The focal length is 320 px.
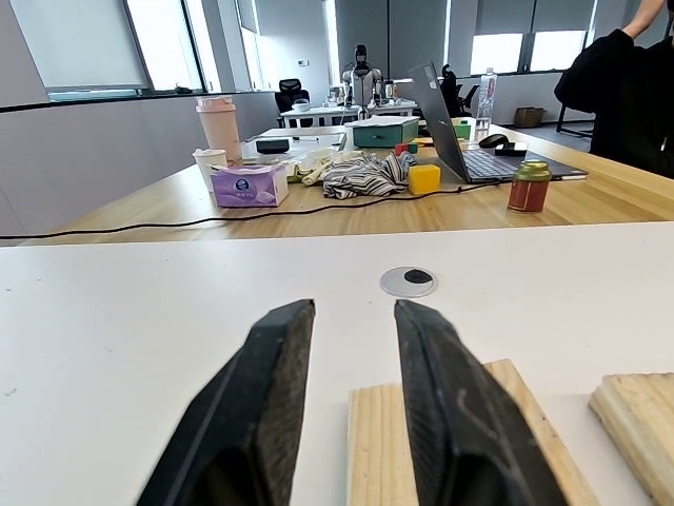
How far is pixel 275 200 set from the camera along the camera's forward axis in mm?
629

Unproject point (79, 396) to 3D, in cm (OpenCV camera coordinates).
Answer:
(-19.1, 8.4, 22.6)

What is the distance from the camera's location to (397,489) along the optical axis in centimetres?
14.5

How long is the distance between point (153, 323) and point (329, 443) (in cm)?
21.0

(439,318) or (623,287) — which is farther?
(623,287)

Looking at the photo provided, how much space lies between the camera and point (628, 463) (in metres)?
0.16

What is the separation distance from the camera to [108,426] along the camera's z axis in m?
0.20

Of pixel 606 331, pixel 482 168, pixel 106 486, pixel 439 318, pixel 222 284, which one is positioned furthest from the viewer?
pixel 482 168

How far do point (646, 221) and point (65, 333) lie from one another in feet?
2.35

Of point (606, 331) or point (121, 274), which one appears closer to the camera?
point (606, 331)

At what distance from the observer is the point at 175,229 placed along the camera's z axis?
1.776 ft

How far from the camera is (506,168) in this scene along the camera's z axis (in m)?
0.72

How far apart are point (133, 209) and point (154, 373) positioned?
1.779 ft

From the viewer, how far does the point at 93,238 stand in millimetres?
523

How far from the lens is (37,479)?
176 mm

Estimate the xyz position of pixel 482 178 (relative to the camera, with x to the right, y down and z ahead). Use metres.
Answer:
(0.281, -0.207, 0.664)

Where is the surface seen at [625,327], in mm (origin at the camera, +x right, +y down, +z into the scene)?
(221, 39, 254)

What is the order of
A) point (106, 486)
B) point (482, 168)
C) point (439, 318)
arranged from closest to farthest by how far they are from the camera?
1. point (439, 318)
2. point (106, 486)
3. point (482, 168)

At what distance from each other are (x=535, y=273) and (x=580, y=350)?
11.3cm

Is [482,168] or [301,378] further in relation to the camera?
[482,168]

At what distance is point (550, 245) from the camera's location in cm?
38.3

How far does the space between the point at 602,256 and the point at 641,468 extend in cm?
26.5

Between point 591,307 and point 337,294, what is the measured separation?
0.23 meters
